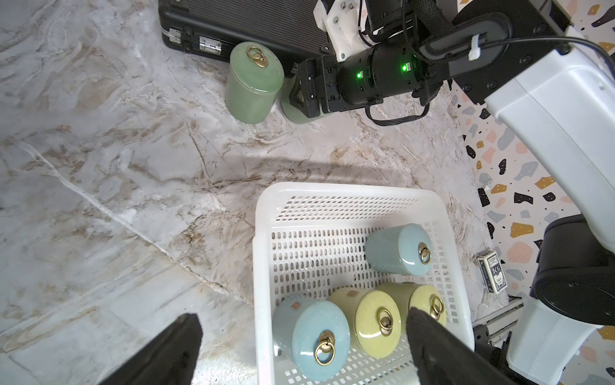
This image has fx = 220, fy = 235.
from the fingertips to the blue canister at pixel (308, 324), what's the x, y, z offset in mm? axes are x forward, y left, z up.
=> (156, -5, -84)
